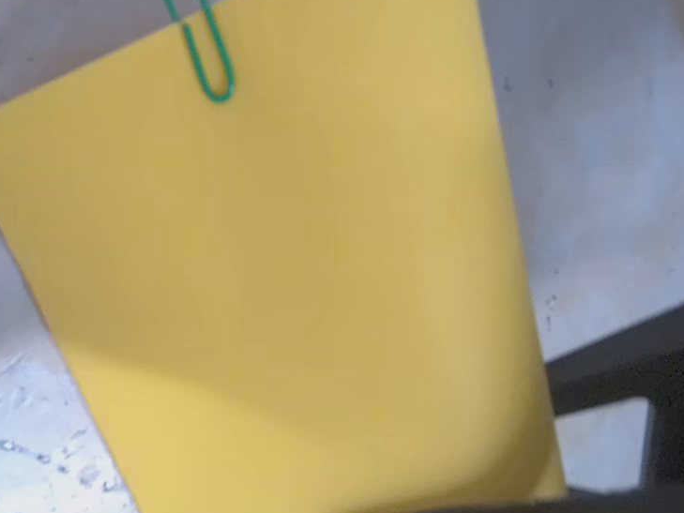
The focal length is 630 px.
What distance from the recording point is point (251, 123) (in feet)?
0.347

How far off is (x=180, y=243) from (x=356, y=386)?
0.040 metres

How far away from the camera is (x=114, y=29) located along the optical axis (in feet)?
0.415

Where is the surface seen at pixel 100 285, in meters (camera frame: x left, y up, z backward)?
(0.046, -0.005, -0.114)

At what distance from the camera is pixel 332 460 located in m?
0.122

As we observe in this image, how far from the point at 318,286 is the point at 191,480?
0.163 feet

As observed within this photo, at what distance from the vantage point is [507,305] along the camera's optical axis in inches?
4.91

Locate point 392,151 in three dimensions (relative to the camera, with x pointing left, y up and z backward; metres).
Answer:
(-0.007, 0.015, -0.109)

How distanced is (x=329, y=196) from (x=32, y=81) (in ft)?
0.206

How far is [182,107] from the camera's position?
105 millimetres

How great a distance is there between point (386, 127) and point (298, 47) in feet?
0.060

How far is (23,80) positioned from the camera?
0.115 m

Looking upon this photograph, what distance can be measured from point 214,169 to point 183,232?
0.040 feet

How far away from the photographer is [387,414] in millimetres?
119

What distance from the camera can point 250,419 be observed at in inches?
4.75

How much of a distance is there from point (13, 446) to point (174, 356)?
0.043m

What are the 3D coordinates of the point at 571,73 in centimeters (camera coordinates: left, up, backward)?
(-6.7, 5.2, -22.6)

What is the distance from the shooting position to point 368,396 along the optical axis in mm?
119
